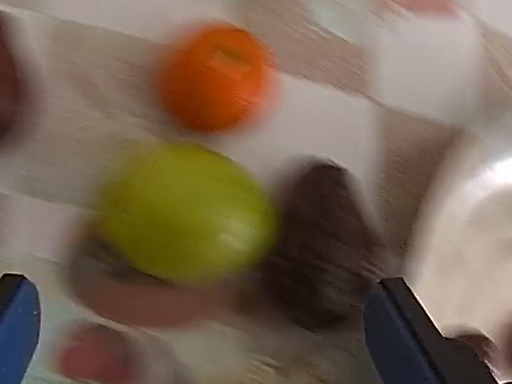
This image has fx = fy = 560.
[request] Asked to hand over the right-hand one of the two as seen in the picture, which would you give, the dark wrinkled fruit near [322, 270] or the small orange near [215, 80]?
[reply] the dark wrinkled fruit
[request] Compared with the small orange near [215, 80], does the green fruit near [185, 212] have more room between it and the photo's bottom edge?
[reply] no
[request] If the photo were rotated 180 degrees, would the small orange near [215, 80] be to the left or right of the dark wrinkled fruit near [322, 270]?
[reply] right
